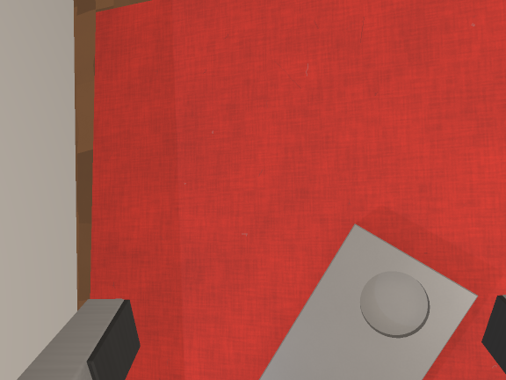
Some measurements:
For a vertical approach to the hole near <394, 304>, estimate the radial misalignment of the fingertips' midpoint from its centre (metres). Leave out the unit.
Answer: 0.03
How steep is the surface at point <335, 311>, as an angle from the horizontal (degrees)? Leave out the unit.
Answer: 0
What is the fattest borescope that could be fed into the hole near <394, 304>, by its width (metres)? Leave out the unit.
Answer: 0.03
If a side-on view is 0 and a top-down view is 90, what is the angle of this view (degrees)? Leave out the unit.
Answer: 71
